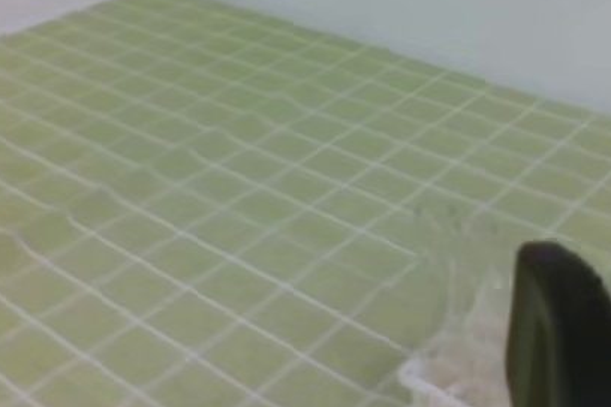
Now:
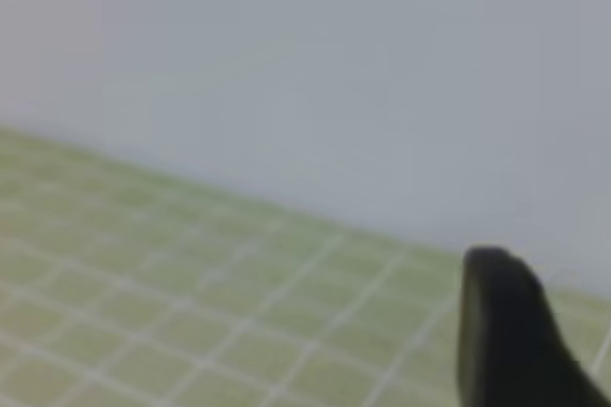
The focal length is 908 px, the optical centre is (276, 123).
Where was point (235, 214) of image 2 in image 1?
[543, 116]
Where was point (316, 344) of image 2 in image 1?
out of view
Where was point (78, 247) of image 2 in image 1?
[409, 134]
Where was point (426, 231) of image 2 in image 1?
out of view
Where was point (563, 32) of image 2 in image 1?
out of view
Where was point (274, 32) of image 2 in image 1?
out of view
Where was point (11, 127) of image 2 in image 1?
[320, 28]
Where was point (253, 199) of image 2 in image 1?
[556, 104]
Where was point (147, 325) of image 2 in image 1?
[488, 201]
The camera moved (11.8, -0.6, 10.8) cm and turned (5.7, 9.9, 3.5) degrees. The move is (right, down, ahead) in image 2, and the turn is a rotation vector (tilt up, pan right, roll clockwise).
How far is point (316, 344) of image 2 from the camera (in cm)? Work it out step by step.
Same point in image 1: out of view, so can't triangulate
Depth ≈ 52.4 cm
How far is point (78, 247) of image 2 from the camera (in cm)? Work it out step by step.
Same point in image 1: (409, 134)
Lens distortion: small
Corrected for the turn = (409, 134) rotated by (-5.7, -9.9, -3.5) degrees = (255, 221)
Shift in x = 255 − 78 = 177 px
Pixels from centre = 255 − 276 = -21 px
Depth = (focal length × move right − pixels from centre × move ahead) ÷ shift = (908 × 11.8 − (-21) × 10.8) ÷ 177 = (10714.4 − (-226.8)) ÷ 177 = 10941.2 ÷ 177 = 61.8 cm
